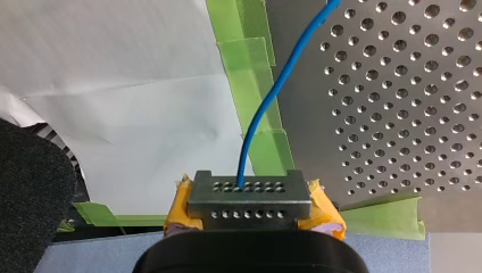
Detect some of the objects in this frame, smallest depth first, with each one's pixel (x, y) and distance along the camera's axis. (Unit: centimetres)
1. green tape: [231, 19], 25.9 cm
2. green tape: [244, 61], 28.1 cm
3. white paper sheet: [139, 91], 33.6 cm
4. green tape: [269, 154], 34.4 cm
5. green tape: [393, 218], 35.7 cm
6. green tape: [97, 214], 51.0 cm
7. green tape: [64, 226], 54.5 cm

